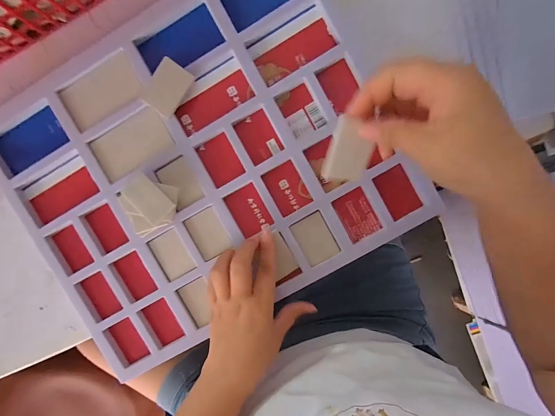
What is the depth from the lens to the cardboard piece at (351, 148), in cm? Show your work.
Edges: (349, 116), (327, 181)
Actual size across the line of sight: about 6.0 cm
Apparent size = sqrt((349 - 327)^2 + (181 - 116)^2) = 69 px
Focal length: about 290 px
Depth = focal length * actual size / apparent size = 290 * 6.0 / 69 = 25.2 cm
